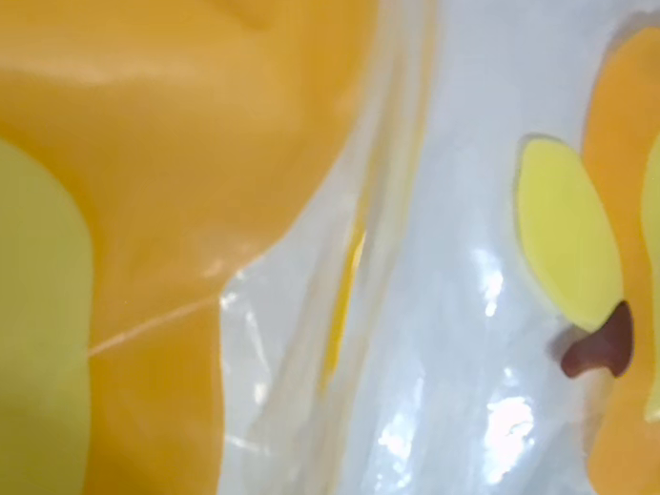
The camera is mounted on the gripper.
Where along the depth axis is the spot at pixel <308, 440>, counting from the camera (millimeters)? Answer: 133
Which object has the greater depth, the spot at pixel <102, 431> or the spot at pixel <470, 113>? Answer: spot at pixel <470, 113>
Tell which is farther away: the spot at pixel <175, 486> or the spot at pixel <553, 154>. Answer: spot at pixel <553, 154>
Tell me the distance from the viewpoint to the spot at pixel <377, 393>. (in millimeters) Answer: 142
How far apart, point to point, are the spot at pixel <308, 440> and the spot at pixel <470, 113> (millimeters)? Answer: 67
